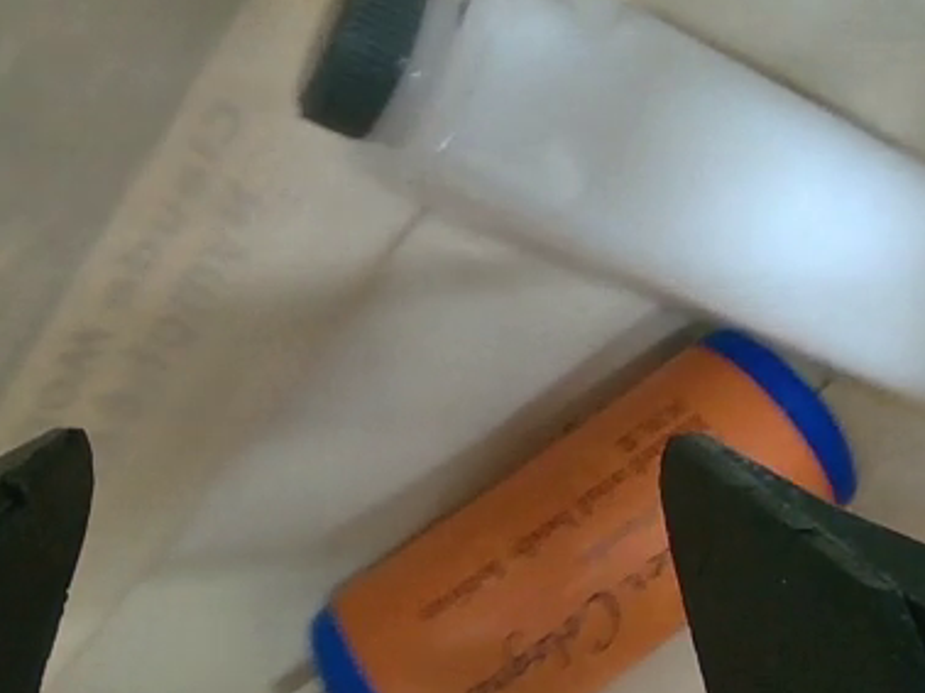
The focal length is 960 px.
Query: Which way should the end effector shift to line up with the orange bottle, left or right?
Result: Right, judging by the image.
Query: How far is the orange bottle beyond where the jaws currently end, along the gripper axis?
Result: 0.010 meters in the pointing direction.
